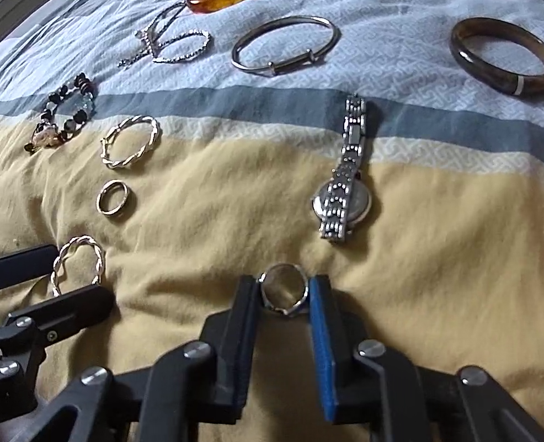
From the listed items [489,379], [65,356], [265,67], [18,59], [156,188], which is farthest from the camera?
[18,59]

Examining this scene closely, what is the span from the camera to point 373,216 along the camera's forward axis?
0.407ft

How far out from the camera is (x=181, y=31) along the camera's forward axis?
0.792 ft

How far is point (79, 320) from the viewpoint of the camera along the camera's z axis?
0.12 meters

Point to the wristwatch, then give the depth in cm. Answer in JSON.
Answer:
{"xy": [346, 177], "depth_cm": 13.3}

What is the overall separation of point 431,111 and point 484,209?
5.7cm

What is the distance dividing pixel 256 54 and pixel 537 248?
0.19 meters

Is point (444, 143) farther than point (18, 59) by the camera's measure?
No

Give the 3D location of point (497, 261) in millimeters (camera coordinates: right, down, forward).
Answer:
(80, 16, 101)

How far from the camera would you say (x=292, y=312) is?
0.11m

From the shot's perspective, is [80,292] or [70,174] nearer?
[80,292]

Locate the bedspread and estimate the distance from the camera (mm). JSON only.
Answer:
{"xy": [481, 293], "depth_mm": 98}

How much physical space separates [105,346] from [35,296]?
63 millimetres

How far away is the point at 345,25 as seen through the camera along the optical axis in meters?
0.19

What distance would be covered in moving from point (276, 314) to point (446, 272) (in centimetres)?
6.0

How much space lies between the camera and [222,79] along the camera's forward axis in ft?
0.63

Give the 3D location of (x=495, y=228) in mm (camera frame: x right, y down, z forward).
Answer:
(82, 4, 106)

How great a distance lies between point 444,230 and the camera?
112 mm

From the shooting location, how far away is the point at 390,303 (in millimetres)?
105

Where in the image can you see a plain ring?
(284, 288)
